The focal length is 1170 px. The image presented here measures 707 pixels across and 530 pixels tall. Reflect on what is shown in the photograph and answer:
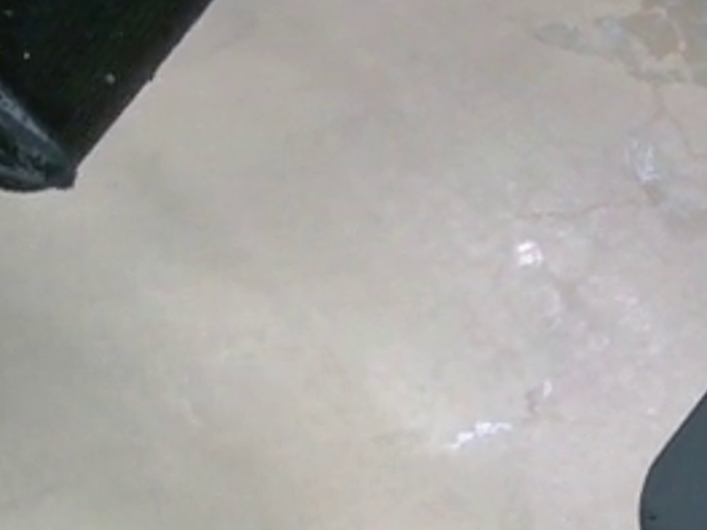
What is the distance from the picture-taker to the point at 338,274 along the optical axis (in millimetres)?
473

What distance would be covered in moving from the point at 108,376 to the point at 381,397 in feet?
0.337

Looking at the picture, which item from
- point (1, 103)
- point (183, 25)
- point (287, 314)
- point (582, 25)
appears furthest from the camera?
point (582, 25)

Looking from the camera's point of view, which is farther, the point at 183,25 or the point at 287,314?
the point at 287,314

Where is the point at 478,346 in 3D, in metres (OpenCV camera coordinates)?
(0.047, 0.031, 0.443)

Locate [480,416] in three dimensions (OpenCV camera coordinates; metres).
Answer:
(0.046, 0.055, 0.427)

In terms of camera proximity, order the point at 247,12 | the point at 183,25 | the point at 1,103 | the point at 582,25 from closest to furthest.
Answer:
the point at 183,25
the point at 1,103
the point at 582,25
the point at 247,12

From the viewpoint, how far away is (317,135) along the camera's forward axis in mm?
513

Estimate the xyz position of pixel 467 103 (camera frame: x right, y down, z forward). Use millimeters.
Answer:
(49, -69, 506)

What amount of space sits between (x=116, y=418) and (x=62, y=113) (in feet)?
0.554

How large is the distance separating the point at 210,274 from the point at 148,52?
0.196 m

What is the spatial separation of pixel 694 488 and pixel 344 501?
0.340m

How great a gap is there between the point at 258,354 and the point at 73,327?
0.073 meters

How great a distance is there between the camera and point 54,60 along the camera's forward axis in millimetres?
304

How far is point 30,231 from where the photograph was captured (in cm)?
51.5

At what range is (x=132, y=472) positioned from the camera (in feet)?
1.466

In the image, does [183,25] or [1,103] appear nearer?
[183,25]

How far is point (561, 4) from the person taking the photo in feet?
1.725

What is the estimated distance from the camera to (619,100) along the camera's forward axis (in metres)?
0.491

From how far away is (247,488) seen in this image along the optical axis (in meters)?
0.433

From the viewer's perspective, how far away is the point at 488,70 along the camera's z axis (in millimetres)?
513

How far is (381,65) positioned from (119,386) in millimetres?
174

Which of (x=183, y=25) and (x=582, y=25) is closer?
(x=183, y=25)
